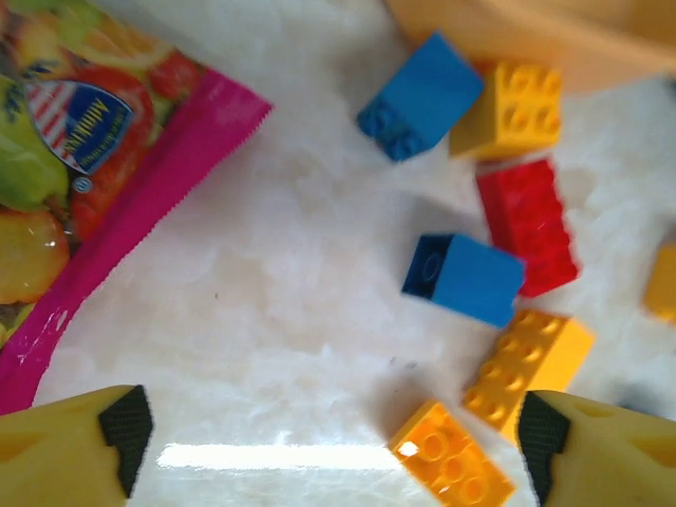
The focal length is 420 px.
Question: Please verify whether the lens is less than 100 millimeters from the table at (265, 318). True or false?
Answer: false

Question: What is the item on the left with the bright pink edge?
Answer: It is a plastic bag printed with pictures of fruit.

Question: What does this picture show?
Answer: Blue, red and orange-yellow toy bricks lie on a pale surface between a fruit-printed bag and an orange container, with the gripper's fingers at the bottom corners.

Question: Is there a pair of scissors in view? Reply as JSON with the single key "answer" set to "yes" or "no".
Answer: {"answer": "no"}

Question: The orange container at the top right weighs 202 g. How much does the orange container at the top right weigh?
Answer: 202 g

